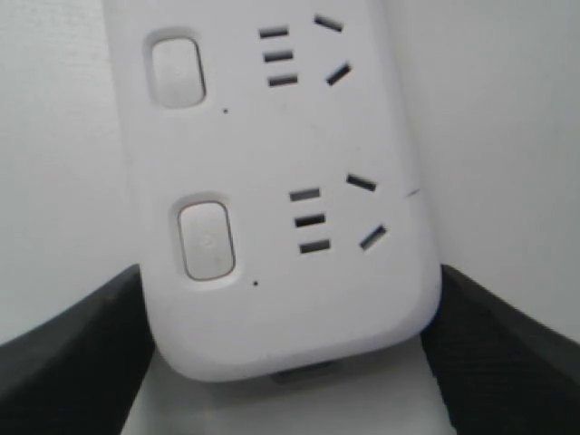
my fingertips and the power strip at (288,257): how far apart (inches)?
Something like 1.0 inches.
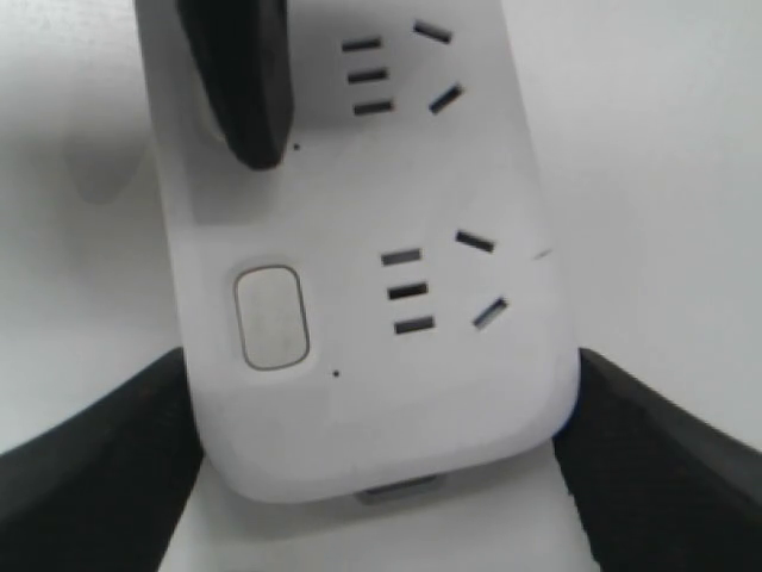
my fingertips and the power strip at (374,316): how far apart (inches)?
Something like 1.1 inches.
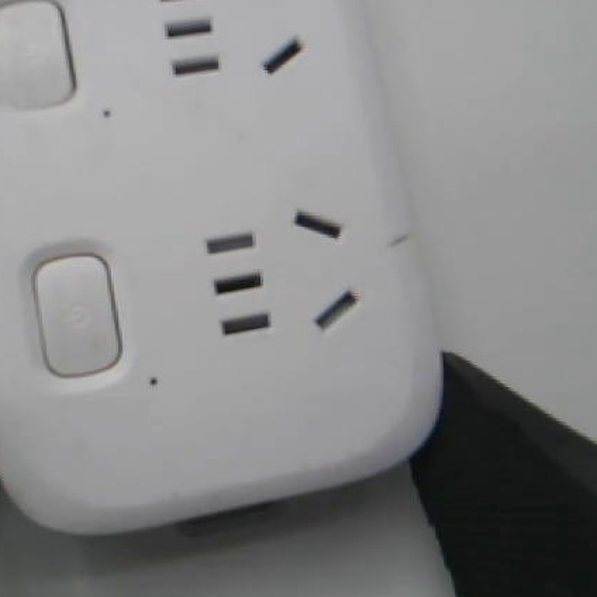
my fingertips and the power strip at (204,341): how far apart (inches)?
Something like 1.0 inches.
